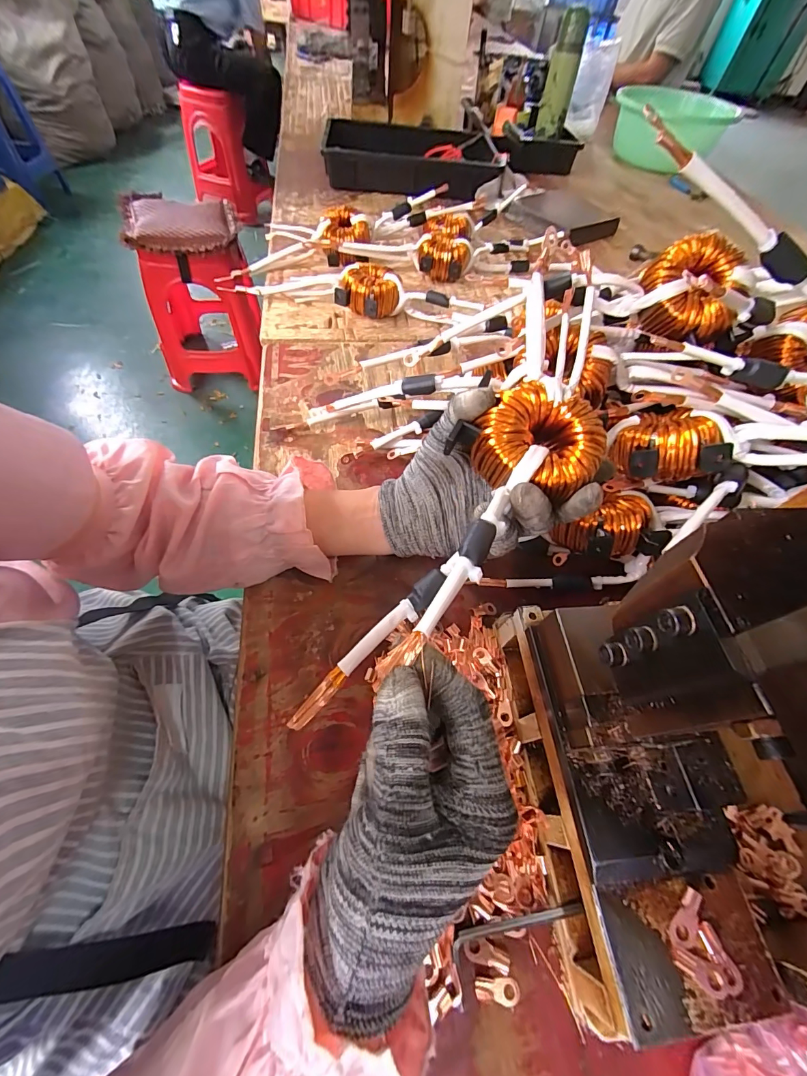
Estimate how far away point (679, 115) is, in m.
0.969
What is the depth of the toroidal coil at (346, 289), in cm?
56.0
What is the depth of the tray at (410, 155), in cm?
85.4
